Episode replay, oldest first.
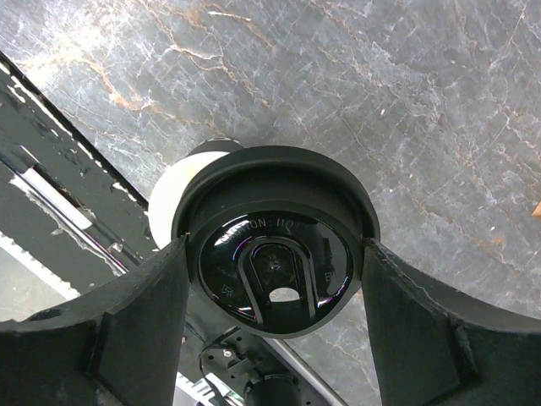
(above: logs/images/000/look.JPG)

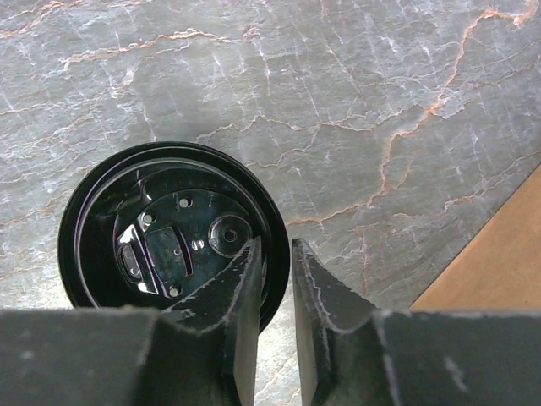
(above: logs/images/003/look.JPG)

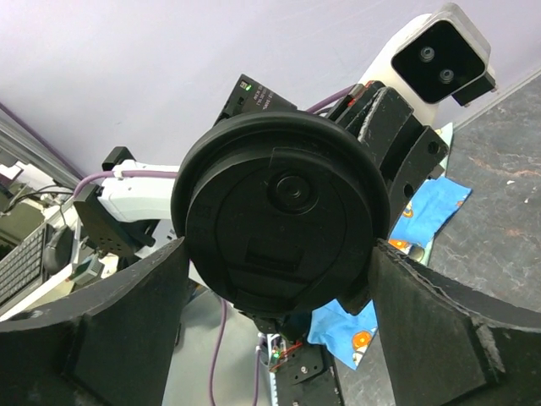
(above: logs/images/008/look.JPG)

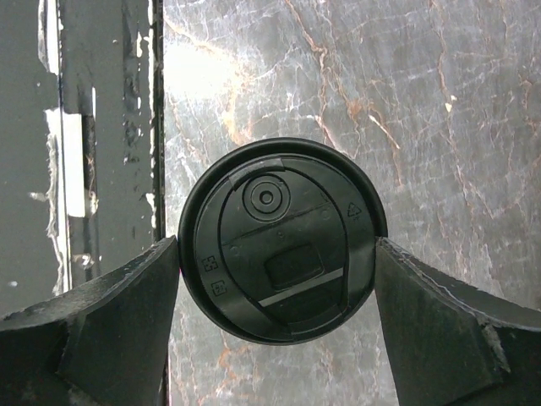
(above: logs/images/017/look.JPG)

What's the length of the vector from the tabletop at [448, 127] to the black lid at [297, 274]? approximately 0.194 m
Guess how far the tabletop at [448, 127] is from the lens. approximately 0.273 m
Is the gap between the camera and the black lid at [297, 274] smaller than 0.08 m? nope
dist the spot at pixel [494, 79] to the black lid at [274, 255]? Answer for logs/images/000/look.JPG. approximately 0.313 m
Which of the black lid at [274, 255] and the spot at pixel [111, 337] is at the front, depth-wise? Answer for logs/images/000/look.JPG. the spot at pixel [111, 337]
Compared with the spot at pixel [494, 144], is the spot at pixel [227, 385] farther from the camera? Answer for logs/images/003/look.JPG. nope
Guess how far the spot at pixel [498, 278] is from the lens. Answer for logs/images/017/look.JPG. approximately 0.288 m
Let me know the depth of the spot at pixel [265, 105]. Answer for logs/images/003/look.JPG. approximately 0.221 m
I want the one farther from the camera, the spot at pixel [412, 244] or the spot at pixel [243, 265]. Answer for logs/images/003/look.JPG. the spot at pixel [412, 244]
